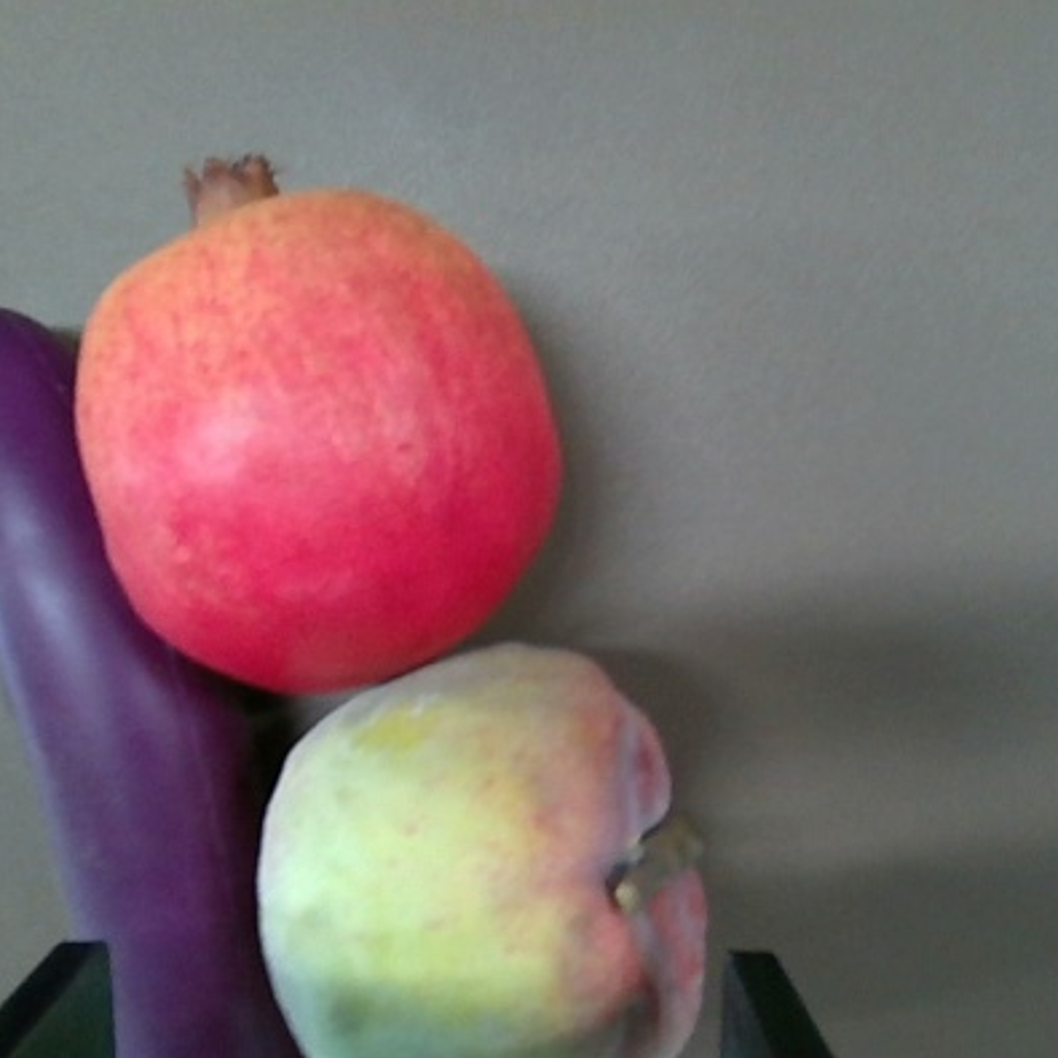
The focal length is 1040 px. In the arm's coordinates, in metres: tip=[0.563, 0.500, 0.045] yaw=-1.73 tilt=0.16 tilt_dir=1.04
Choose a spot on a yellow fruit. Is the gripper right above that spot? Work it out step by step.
Yellow fruit: pixel (475, 895)
Spot straight below the gripper: (426, 970)
Gap right in the picture ≈ 0.010 m
Gap up in the picture ≈ 0.019 m
Picture right, in the arm's axes = (cos(yaw), sin(yaw)) = (cos(-1.73), sin(-1.73)) = (-0.159, -0.987)
Picture up, in the arm's axes = (-sin(yaw), cos(yaw)) = (0.987, -0.159)
Move = gap right × picture right + gap up × picture up = 0.010 × (-0.159, -0.987) + 0.019 × (0.987, -0.159) = (0.017, -0.013) m
New position = tip + move = (0.563, 0.500) + (0.017, -0.013) = (0.580, 0.487) m
Distance to move = √(0.017² + (-0.013)²) = 0.021 m
Lined up (within 0.02 m)? 0.021 ≥ 0.02, so no
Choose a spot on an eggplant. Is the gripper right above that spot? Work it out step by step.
Eggplant: pixel (127, 780)
Spot straight below the gripper: (426, 970)
Gap right in the picture ≈ -0.053 m
Gap up in the picture ≈ 0.028 m
Picture right, in the arm's axes = (cos(yaw), sin(yaw)) = (cos(-1.73), sin(-1.73)) = (-0.159, -0.987)
Picture up, in the arm's axes = (-sin(yaw), cos(yaw)) = (0.987, -0.159)
Move = gap right × picture right + gap up × picture up = -0.053 × (-0.159, -0.987) + 0.028 × (0.987, -0.159) = (0.036, 0.048) m
New position = tip + move = (0.563, 0.500) + (0.036, 0.048) = (0.599, 0.548) m
Distance to move = √(0.036² + 0.048²) = 0.060 m
Lined up (within 0.02 m)? 0.060 ≥ 0.02, so no
